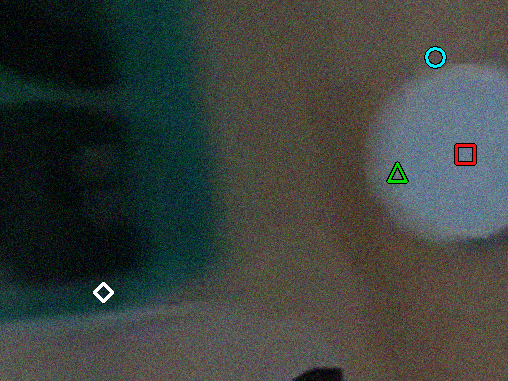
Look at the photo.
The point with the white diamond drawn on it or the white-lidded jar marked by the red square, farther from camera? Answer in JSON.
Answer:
{"result": "point with the white diamond drawn on it"}
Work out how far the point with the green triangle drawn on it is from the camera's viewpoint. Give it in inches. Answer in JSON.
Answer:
{"result_in": 8.4}
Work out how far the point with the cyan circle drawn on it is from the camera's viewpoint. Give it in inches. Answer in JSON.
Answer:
{"result_in": 12.6}
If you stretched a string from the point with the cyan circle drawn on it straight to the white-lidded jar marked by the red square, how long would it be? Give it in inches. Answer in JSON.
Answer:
{"result_in": 4.8}
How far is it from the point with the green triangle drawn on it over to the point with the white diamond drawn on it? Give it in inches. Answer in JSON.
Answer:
{"result_in": 5.1}
